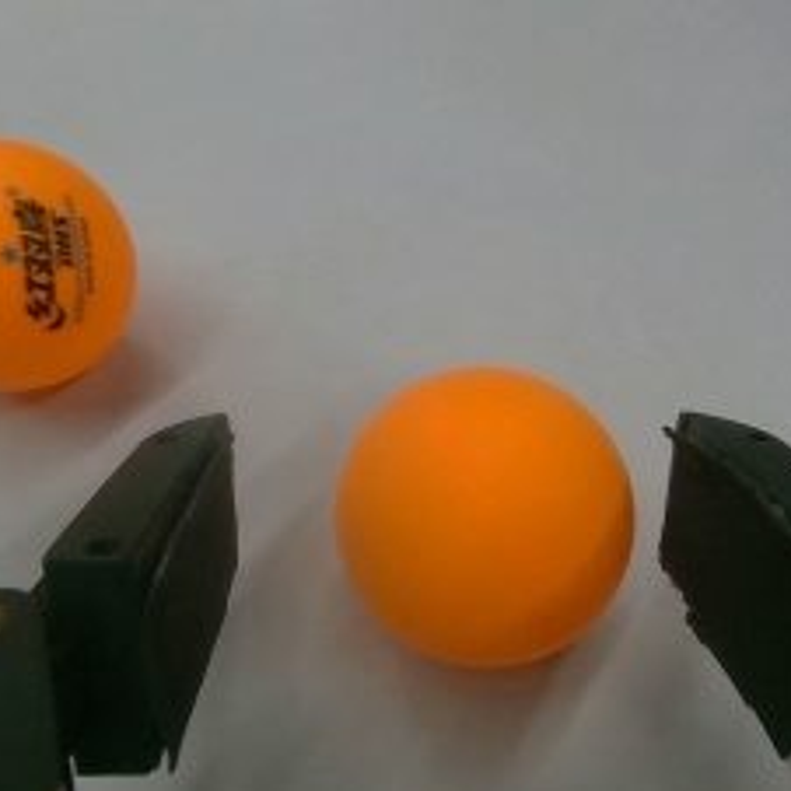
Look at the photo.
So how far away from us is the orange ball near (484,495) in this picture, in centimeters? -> 8.8
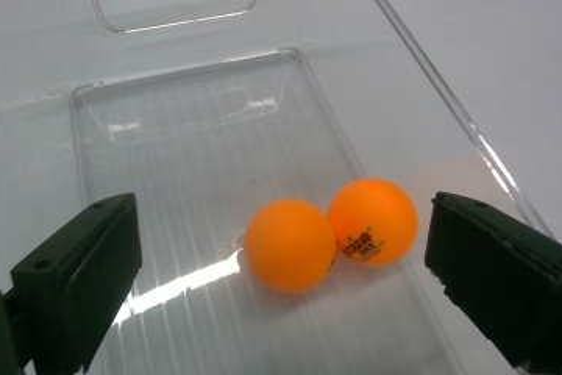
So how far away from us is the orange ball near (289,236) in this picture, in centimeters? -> 13.8
